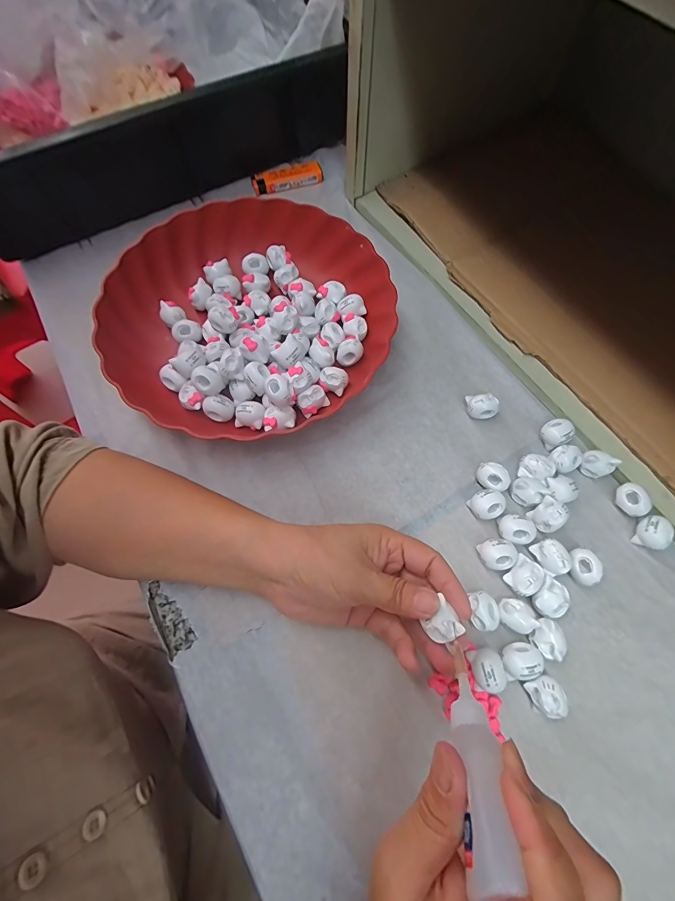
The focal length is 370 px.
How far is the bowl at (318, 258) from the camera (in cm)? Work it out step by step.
Endpoints: (93, 319), (398, 319)
Real size ≈ 27.6 cm
Apparent size = 398 − 93 = 305 px
Depth = focal length × real size / apparent size = 370 × 27.6 / 305 = 33.5 cm
